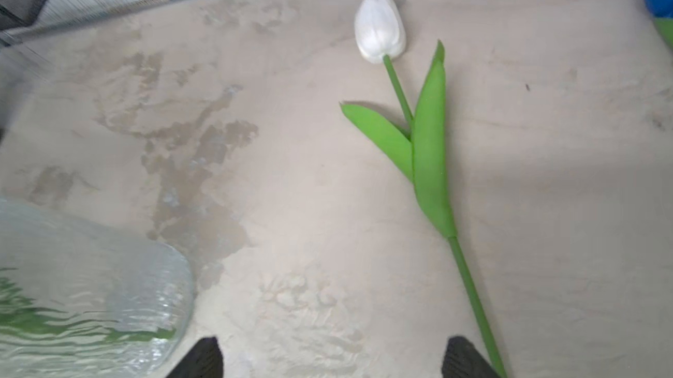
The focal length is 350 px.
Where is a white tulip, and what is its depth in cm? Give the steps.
Pixel: (381, 35)
Opposite edges: (355, 34), (401, 20)
Apparent span = √((401 - 355)² + (34 - 20)²) = 48 px
Real span ≈ 3.3 cm
Depth = focal length · real span / apparent span = 350 · 3.3 / 48 = 24.1 cm
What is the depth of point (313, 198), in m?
0.24
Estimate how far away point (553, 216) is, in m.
0.18
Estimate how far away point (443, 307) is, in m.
0.18
